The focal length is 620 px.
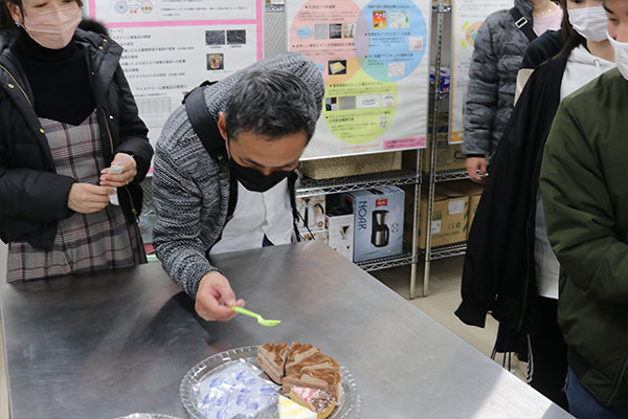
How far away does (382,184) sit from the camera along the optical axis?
3.50 meters

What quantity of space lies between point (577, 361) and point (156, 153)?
1123 mm

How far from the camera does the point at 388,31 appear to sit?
3262 mm

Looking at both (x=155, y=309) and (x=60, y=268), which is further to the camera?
(x=60, y=268)

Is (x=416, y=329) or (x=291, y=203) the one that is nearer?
(x=416, y=329)

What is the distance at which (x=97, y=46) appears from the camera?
195 cm

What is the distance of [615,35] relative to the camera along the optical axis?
1338 millimetres

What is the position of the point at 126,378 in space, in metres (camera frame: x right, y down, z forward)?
(-0.37, 0.33, 1.22)

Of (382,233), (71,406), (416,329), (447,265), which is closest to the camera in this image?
(71,406)

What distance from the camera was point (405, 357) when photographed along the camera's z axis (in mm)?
1300

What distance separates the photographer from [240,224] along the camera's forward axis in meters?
1.83

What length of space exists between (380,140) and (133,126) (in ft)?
5.50

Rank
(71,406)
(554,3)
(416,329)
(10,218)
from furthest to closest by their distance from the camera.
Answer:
(554,3) → (10,218) → (416,329) → (71,406)

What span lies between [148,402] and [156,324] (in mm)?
311

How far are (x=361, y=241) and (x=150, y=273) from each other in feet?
6.54

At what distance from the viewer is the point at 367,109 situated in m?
3.32

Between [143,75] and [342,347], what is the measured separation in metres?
1.91

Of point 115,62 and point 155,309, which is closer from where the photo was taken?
point 155,309

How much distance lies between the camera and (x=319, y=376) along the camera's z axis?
1145 mm

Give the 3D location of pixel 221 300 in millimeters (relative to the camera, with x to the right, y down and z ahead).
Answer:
(-209, 204, 1396)

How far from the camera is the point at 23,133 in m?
1.76

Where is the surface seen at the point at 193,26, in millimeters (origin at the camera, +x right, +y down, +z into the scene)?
(-554, -837, 2844)

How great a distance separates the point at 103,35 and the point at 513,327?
1.65 meters
